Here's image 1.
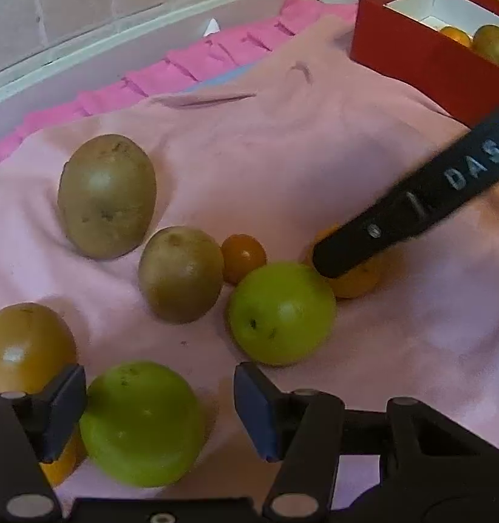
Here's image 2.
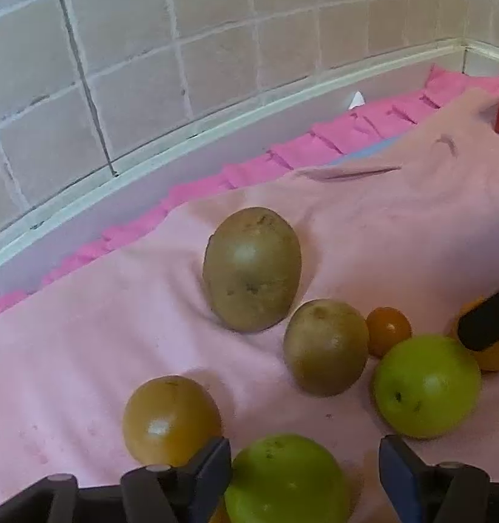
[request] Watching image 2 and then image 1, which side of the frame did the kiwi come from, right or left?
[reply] right
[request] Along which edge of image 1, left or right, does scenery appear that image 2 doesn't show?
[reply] right
